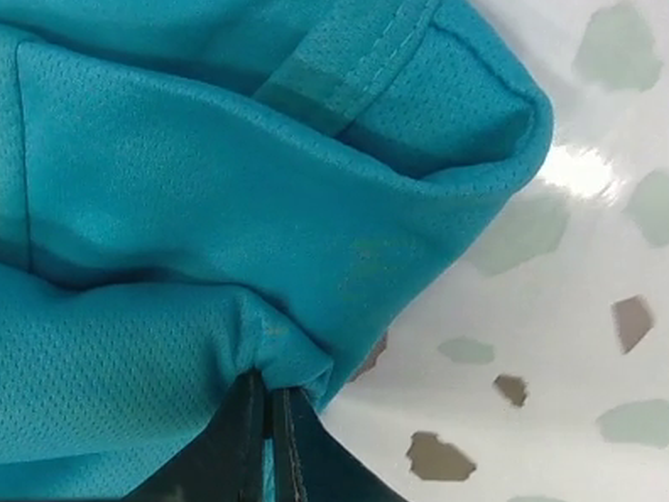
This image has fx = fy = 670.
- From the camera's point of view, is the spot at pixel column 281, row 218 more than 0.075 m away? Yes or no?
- yes
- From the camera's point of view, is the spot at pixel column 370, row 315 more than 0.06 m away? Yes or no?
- yes
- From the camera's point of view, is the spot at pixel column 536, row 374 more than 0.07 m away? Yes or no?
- yes
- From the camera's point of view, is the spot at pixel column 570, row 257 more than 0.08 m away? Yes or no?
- yes
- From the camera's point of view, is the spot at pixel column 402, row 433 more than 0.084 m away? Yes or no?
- yes
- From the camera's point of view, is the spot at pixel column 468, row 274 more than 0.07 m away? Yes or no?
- yes
